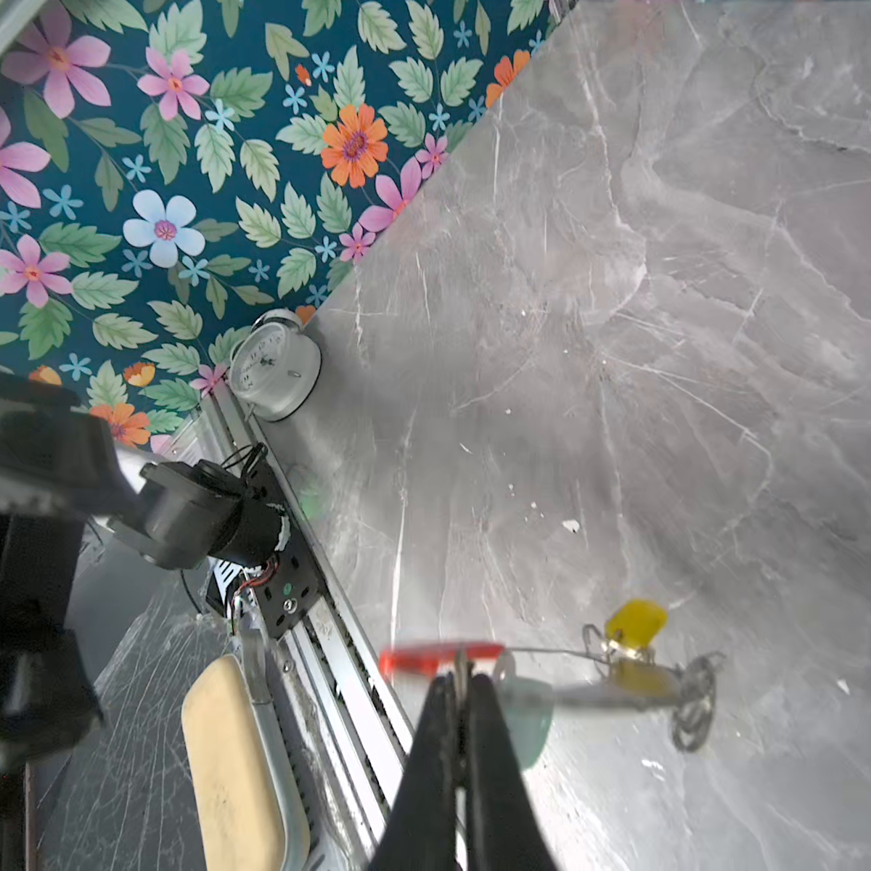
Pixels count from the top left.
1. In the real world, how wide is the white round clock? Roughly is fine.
Approximately 0.11 m.
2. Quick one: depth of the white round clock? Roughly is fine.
It's roughly 0.59 m from the lens.
